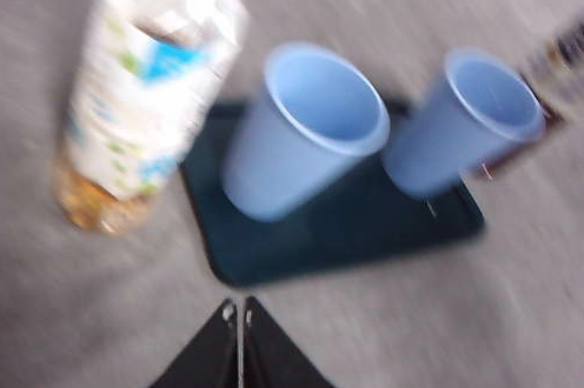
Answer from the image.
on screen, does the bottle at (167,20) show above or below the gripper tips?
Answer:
above
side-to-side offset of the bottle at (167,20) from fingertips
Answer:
left: 3.1 cm
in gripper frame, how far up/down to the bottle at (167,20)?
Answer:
up: 5.8 cm
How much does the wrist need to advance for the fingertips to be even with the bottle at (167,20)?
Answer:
12.1 cm
